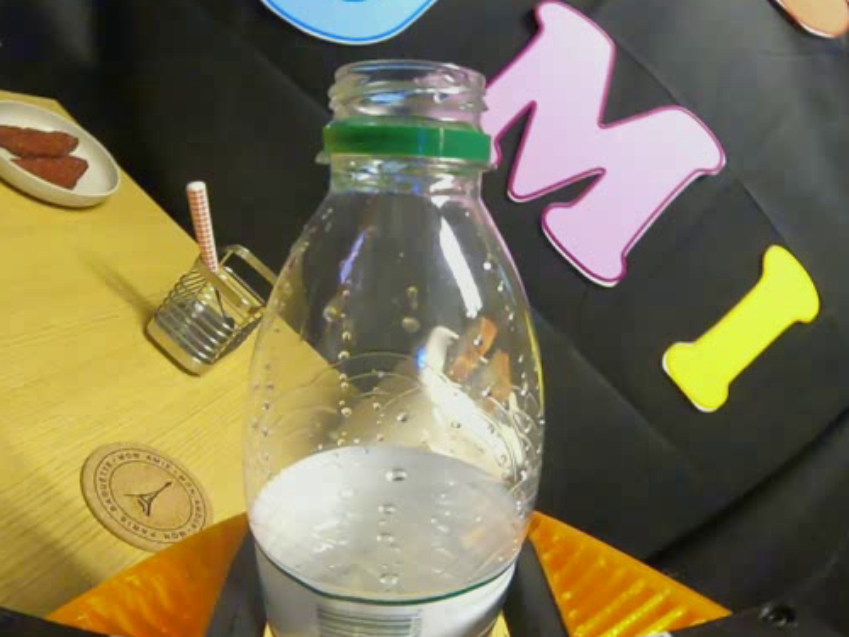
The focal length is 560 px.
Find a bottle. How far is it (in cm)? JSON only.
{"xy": [396, 369], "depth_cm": 9.2}
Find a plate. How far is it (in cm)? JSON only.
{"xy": [17, 114], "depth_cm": 61.4}
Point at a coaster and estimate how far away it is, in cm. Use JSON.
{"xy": [146, 500], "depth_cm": 28.8}
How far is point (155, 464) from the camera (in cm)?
32.0
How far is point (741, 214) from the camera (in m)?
0.653
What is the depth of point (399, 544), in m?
0.091
